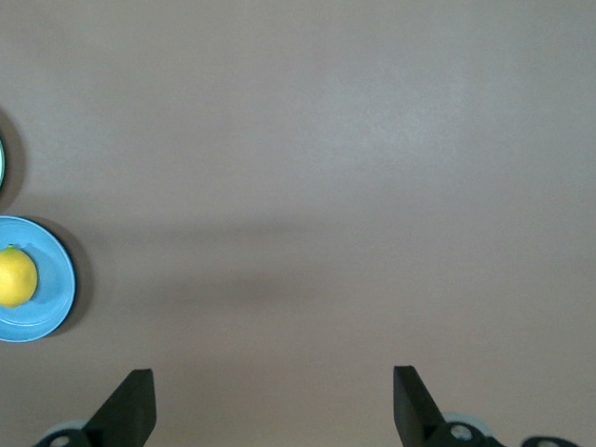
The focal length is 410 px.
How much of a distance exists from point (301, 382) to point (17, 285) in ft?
1.457

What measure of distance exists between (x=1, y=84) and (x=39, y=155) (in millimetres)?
114

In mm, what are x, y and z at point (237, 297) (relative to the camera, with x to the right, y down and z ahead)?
(-94, 114, 629)

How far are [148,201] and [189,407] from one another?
0.338m

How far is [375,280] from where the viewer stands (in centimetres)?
61.5

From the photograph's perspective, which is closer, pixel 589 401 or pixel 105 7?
pixel 105 7

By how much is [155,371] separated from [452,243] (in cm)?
50.7

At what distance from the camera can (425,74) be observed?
22.56 inches

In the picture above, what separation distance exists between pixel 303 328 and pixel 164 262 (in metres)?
0.237

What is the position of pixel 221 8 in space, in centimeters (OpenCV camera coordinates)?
(-10.9, -30.4, 57.5)

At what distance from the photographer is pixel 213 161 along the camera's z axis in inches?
23.75

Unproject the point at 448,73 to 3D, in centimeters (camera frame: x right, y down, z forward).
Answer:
(21.3, -21.3, 57.1)

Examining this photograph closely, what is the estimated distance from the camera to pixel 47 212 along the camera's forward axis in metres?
0.625

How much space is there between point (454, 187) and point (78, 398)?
0.684 metres

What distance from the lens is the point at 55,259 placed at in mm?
616

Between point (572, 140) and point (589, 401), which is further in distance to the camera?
point (589, 401)

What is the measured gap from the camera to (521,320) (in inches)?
24.09

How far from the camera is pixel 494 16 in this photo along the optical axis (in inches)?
21.99

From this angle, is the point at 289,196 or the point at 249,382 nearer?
the point at 289,196

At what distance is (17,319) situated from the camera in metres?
0.635

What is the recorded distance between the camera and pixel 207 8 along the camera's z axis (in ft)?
1.890
